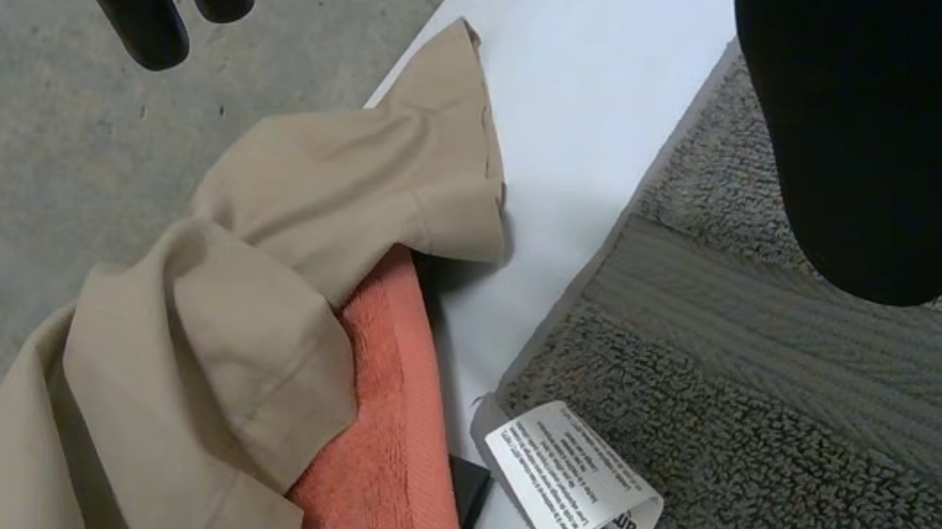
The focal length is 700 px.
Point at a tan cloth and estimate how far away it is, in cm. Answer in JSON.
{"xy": [108, 513], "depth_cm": 23.6}
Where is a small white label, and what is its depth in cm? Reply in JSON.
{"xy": [558, 456], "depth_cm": 22.4}
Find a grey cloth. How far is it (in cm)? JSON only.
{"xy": [815, 429], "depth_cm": 17.6}
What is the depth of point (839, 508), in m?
0.163
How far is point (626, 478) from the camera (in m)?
0.204
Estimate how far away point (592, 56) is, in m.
0.363
